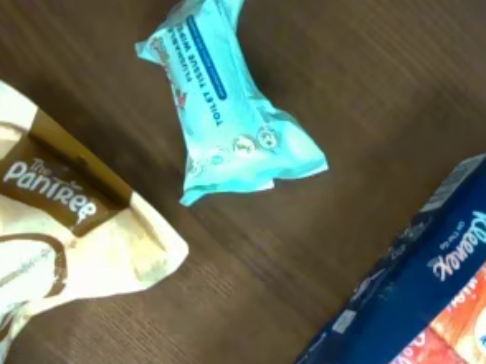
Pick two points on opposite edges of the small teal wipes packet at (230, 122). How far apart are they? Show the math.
True size ≈ 11.0 cm
Edges: (183, 2), (257, 190)
Size in the image = √((257 - 183)² + (190 - 2)²) = 202 px
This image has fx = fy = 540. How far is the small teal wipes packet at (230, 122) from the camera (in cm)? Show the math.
Depth = focal length · true size / size in the image = 540 · 11.0 / 202 = 29.4 cm
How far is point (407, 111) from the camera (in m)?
0.348
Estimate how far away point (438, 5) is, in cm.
35.8
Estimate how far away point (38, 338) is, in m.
0.303
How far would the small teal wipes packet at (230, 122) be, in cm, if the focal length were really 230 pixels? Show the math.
Depth = focal length · true size / size in the image = 230 · 11.0 / 202 = 12.5 cm
